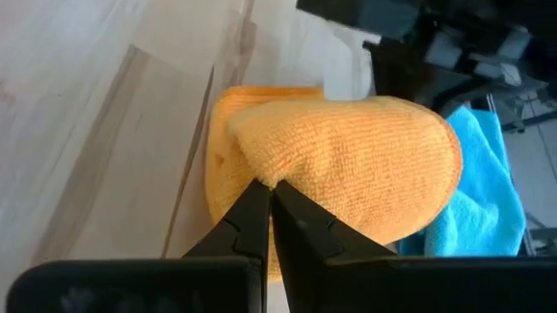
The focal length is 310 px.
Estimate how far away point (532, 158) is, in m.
3.420
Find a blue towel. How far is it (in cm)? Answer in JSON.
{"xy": [476, 229], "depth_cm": 26.2}
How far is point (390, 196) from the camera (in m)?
0.122
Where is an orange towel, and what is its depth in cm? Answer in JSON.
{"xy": [365, 153], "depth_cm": 11.9}
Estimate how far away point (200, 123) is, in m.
0.160
